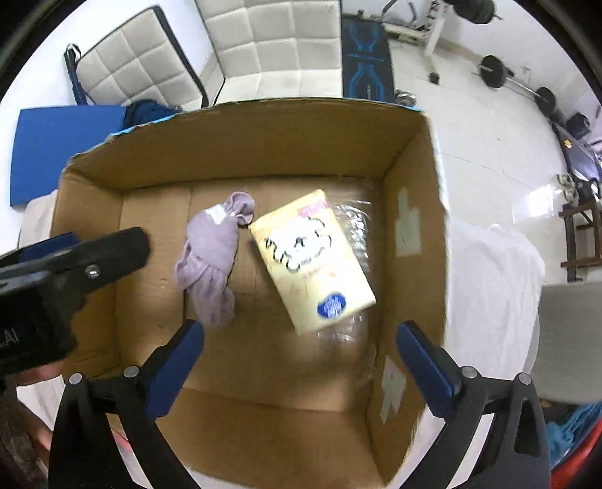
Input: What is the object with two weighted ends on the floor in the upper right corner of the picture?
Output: A barbell
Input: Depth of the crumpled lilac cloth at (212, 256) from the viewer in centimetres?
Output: 17.0 cm
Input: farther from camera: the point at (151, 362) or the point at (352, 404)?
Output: the point at (352, 404)
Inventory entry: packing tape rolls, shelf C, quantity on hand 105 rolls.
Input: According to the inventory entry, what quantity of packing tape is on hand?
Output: The entry records 105 rolls of packing tape on hand.
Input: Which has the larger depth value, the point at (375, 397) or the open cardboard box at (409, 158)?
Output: the point at (375, 397)
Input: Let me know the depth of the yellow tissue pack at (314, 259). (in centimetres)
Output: 14.6 cm
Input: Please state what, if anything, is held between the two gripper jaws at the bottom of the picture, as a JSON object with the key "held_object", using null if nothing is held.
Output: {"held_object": null}
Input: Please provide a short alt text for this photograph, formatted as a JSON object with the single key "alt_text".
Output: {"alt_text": "A wrist-camera view into an open cardboard box containing a yellow packet and a purple cloth, with exercise equipment in the background."}
